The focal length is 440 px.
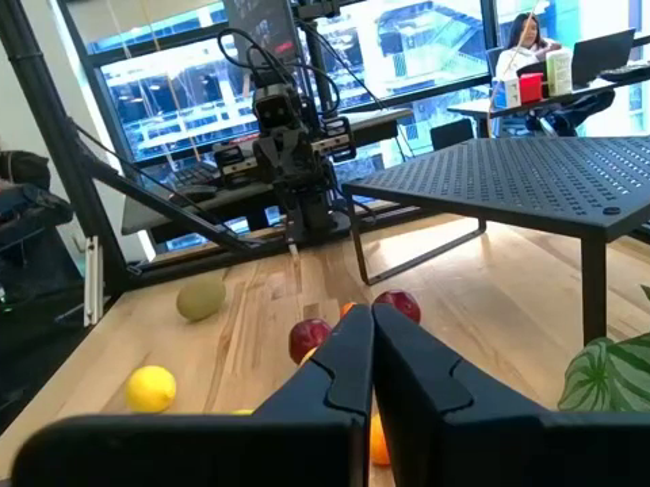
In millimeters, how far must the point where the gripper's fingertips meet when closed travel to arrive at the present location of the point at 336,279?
491

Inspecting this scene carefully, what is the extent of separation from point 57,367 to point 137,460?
0.62 meters

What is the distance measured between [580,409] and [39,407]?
20.07 inches

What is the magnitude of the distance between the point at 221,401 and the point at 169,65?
352.1cm

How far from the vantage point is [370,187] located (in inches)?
18.83

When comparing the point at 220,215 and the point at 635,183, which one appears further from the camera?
the point at 220,215

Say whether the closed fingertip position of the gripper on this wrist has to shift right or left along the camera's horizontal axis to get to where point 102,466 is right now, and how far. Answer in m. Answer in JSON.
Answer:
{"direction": "left", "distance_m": 0.031}

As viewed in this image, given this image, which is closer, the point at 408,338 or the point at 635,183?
the point at 408,338

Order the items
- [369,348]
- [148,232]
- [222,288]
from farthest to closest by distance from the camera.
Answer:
1. [148,232]
2. [222,288]
3. [369,348]

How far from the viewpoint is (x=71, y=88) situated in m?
3.19

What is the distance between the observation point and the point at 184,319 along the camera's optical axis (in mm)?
591

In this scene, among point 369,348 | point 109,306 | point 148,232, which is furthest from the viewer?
point 148,232

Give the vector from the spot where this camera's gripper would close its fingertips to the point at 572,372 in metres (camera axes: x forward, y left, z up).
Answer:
(0.152, -0.137, -0.060)

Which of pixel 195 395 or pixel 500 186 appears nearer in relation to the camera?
pixel 500 186

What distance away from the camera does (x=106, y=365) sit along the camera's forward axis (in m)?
0.52

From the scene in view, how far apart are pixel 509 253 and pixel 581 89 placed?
223.3 centimetres

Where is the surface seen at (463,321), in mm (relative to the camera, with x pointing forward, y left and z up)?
(435, -139, -78)

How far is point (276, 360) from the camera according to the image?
1.471 ft

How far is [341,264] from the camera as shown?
645 millimetres

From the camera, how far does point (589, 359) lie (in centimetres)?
24.7

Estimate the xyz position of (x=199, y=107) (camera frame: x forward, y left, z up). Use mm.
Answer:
(3506, 996, 1085)

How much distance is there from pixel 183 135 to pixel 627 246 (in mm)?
3564

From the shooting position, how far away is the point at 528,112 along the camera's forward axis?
2441 mm

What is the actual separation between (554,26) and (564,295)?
3.54 meters

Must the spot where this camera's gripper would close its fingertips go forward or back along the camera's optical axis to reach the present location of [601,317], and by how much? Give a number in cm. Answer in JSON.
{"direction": "forward", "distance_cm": 17.0}

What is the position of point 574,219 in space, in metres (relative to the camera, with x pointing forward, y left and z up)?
(0.269, -0.156, 0.015)

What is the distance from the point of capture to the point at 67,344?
616 mm
